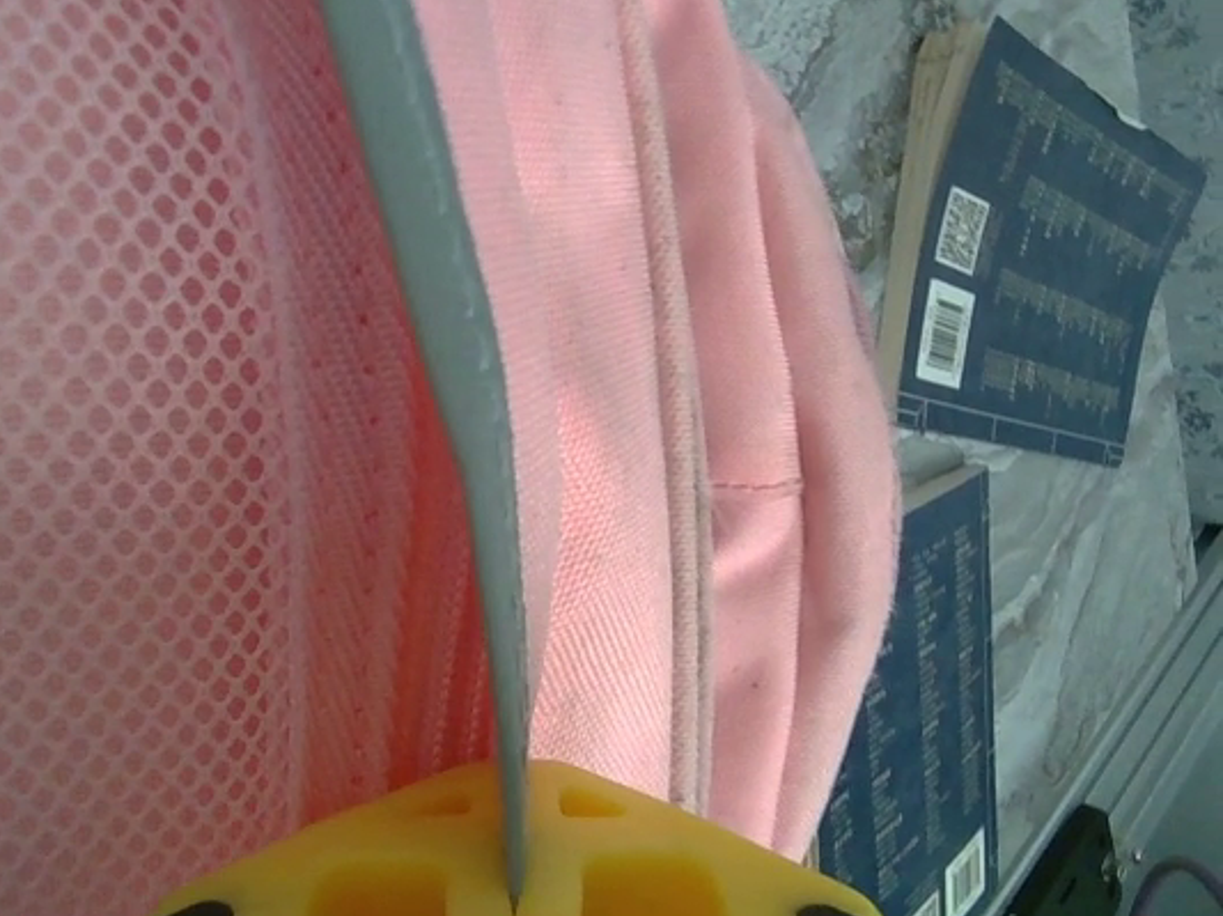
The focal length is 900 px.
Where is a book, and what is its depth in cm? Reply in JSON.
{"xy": [1042, 207], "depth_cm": 32.5}
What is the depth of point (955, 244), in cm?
30.1
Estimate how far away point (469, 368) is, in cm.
6.8
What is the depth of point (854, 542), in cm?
15.1
